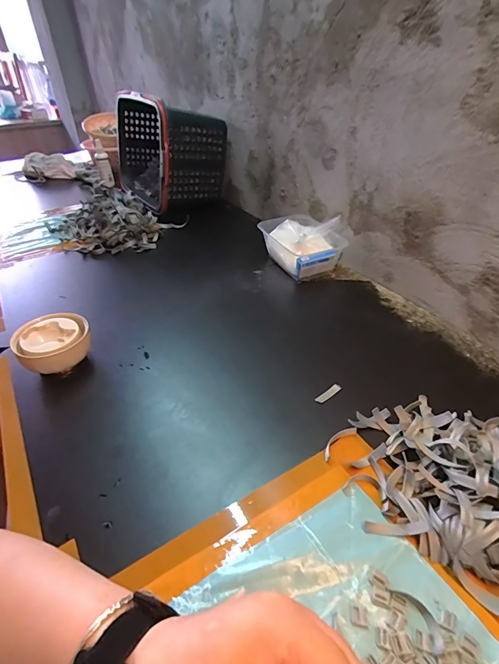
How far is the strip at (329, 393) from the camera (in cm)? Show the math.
Edge pixels: (316, 402), (340, 385)
True size ≈ 3.5 cm
Size in the image = sqrt((340 - 316)^2 + (402 - 385)^2) = 29 px
Focal length ≈ 370 px
Depth = focal length * true size / size in the image = 370 * 3.5 / 29 = 44.7 cm
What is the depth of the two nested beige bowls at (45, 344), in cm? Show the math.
Edge pixels: (9, 343), (90, 343)
True size ≈ 11.0 cm
Size in the image = 90 - 9 = 81 px
Depth = focal length * true size / size in the image = 370 * 11.0 / 81 = 50.2 cm
